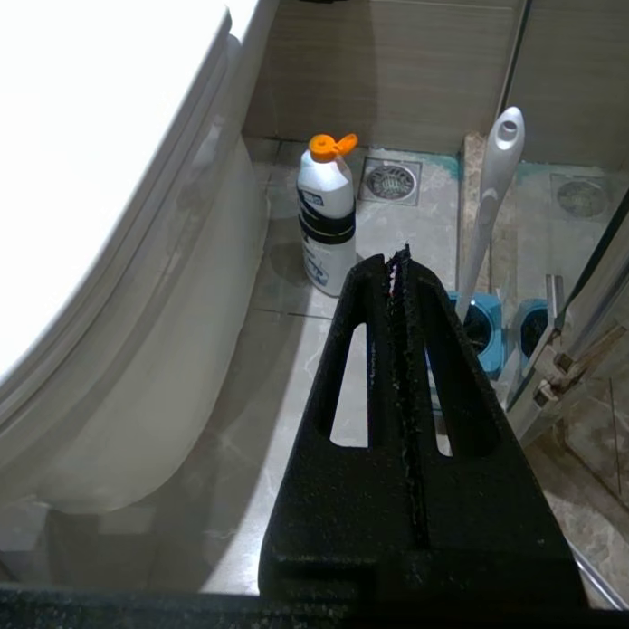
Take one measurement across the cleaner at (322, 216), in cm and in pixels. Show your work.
Physical size ≈ 7.2 cm
Endpoints: (298, 216), (356, 216)
Size in pixels = 356 - 298 = 58 px
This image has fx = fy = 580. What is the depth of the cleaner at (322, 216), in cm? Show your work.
Depth = focal length × physical size / size in pixels = 580 × 7.2 / 58 = 72.0 cm
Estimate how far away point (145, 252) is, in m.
0.402
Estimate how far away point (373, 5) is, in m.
0.818
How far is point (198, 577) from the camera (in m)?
0.633
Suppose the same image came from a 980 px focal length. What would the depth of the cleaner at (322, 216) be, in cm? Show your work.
Depth = focal length × physical size / size in pixels = 980 × 7.2 / 58 = 121.7 cm
